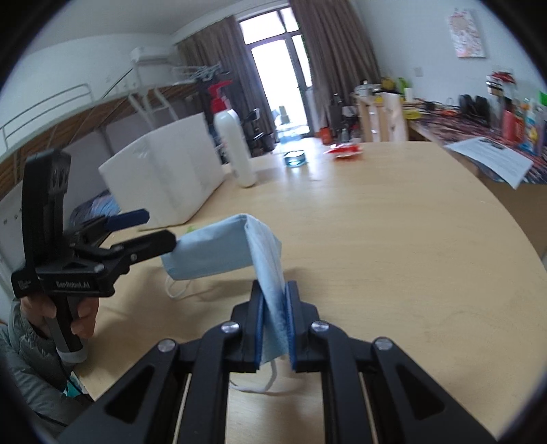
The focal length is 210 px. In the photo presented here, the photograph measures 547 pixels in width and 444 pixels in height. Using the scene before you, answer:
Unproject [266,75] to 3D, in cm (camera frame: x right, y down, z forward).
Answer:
(-13.5, -278.0, 293.3)

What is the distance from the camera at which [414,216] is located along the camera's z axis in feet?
0.663

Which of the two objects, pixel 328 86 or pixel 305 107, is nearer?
pixel 328 86

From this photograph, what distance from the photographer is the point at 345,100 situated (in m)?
2.668

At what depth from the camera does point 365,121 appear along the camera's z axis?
6.456ft

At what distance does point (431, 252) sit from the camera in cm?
15.8

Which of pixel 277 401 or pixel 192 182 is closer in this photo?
pixel 277 401

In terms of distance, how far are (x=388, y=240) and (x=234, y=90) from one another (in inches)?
146.09

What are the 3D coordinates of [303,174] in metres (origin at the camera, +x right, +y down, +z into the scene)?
(0.053, -0.104, 0.361)

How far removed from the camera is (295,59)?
8.628ft

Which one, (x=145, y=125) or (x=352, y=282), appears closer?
(x=352, y=282)

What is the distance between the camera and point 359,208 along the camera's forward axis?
0.794 feet

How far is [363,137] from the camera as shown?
2176 mm

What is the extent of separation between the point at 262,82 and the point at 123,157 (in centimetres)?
375.4

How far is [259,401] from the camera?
105mm

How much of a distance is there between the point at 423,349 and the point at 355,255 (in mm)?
108

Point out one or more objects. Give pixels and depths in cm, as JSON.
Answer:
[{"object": "mask", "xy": [219, 249], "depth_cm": 14.6}]

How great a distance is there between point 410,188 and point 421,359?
231 mm
